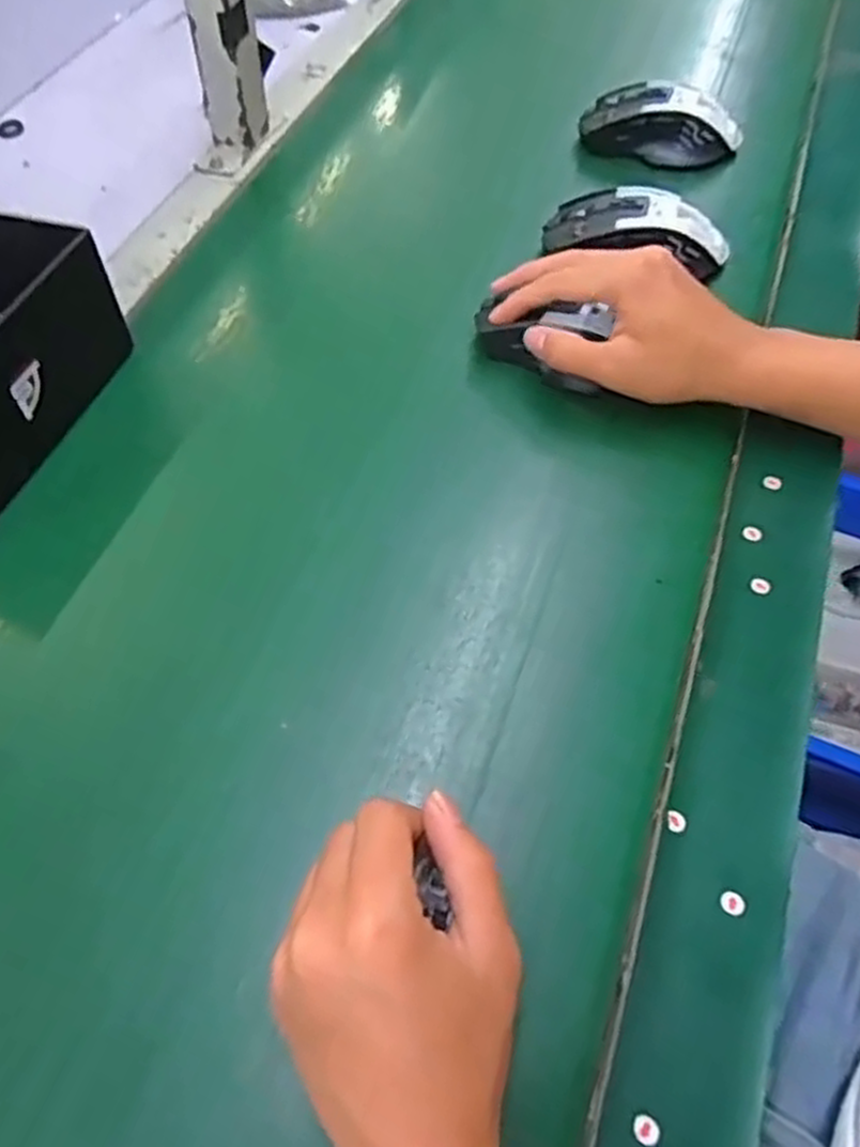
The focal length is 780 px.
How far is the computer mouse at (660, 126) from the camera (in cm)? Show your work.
Opposite edges: (584, 111), (740, 145)
Real size ≈ 12.3 cm
Size in pixels = sqrt((740 - 584)^2 + (145 - 111)^2) = 160 px
Distance from the camera = focal length * real size / size in pixels = 780 * 12.3 / 160 = 60.0 cm
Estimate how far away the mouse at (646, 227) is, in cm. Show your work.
Opposite edges: (544, 225), (729, 256)
Real size ≈ 12.7 cm
Size in pixels = sqrt((729 - 544)^2 + (256 - 225)^2) = 188 px
Distance from the camera = focal length * real size / size in pixels = 780 * 12.7 / 188 = 52.7 cm
